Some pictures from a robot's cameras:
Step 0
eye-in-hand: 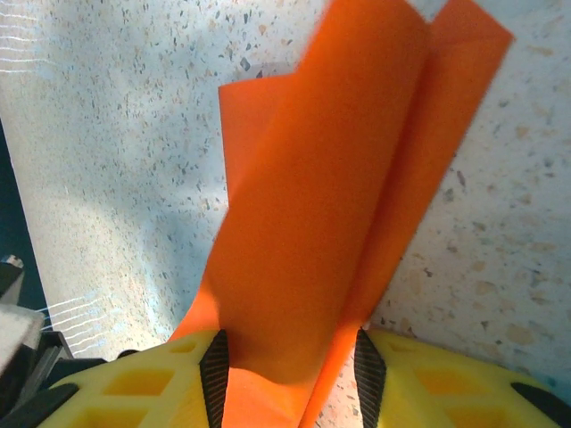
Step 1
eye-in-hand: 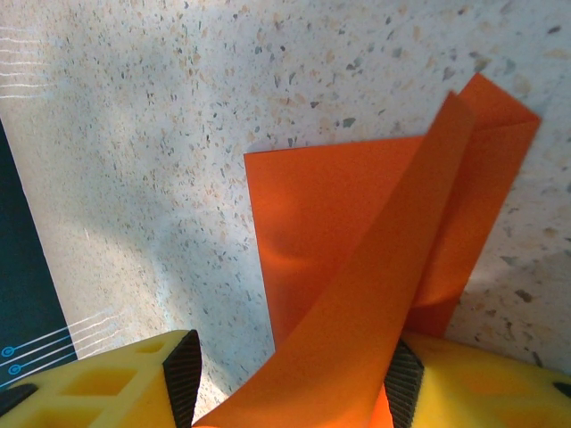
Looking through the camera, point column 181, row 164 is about fifteen centimetres away.
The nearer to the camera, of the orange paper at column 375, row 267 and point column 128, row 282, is the orange paper at column 375, row 267.
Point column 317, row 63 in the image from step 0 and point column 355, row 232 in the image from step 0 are four centimetres apart.
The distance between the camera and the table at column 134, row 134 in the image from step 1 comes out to eighteen centimetres.
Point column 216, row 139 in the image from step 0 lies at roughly thirteen centimetres from the camera.
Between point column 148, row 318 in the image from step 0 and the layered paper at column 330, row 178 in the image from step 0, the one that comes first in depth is the layered paper at column 330, row 178 in the image from step 0.
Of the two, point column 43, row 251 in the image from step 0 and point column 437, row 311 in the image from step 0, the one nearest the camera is point column 437, row 311 in the image from step 0.
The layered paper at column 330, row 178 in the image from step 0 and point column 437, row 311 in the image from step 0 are four centimetres apart.
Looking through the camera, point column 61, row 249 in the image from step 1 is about forty-four centimetres away.
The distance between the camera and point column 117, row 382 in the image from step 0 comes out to seven centimetres.
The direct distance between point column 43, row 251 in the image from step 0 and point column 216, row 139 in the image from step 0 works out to fifty centimetres.
